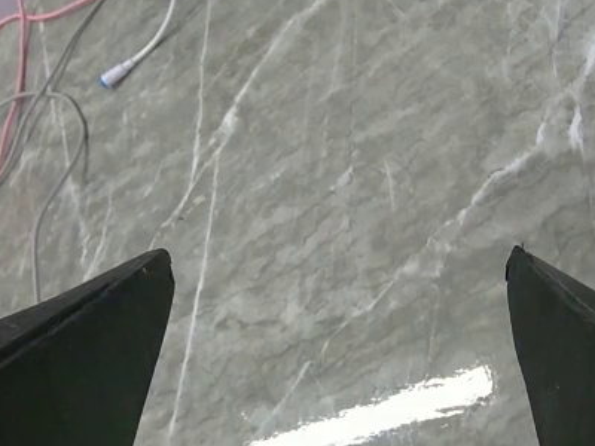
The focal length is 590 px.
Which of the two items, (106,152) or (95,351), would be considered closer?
(95,351)

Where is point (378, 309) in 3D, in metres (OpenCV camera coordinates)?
(0.040, 0.043, 0.290)

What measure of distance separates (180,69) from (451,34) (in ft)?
0.682

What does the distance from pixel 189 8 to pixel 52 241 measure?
0.667 feet

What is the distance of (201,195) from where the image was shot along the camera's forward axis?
0.381m

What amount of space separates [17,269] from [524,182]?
1.256 feet

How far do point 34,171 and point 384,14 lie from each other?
319mm

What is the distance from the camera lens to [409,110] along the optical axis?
1.022ft

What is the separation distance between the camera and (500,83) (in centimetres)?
28.6

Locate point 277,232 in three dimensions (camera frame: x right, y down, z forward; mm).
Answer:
(-11, 5, 339)

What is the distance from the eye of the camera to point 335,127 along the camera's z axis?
33.7 centimetres

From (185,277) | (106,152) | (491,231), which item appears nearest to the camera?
(491,231)

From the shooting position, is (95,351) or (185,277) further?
(185,277)

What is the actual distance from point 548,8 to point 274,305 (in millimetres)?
213

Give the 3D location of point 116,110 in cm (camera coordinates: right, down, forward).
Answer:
(-13.7, -8.6, 45.9)

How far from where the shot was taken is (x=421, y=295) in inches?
10.98

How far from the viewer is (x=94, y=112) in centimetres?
47.6

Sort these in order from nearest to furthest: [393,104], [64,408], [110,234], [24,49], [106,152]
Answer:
[64,408] → [393,104] → [110,234] → [106,152] → [24,49]

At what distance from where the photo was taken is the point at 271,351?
1.045ft

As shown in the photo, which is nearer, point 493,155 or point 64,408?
point 64,408

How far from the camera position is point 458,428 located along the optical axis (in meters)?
0.252

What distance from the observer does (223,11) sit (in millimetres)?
424
